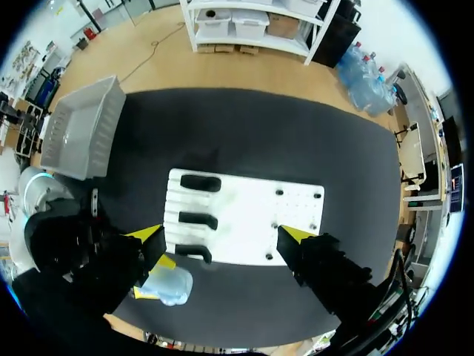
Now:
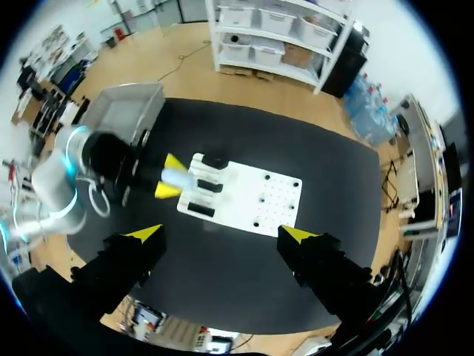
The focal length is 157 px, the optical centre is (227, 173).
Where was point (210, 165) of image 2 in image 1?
[196, 187]
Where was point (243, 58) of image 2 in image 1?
[222, 34]
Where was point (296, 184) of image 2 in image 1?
[318, 195]
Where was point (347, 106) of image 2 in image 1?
[342, 76]
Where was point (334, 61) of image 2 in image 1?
[325, 29]
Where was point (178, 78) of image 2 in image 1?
[154, 65]
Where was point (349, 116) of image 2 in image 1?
[345, 87]
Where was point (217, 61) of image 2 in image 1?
[194, 41]
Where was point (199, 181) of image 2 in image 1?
[184, 214]
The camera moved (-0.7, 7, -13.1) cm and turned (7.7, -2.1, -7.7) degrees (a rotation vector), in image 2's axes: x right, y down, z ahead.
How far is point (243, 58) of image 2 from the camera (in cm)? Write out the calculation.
Same point in image 1: (222, 34)
Lens distortion: too large to triangulate
Depth ≈ 128.3 cm
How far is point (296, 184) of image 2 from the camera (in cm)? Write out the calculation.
Same point in image 1: (318, 195)
Lens distortion: too large to triangulate
Depth ≈ 37.7 cm
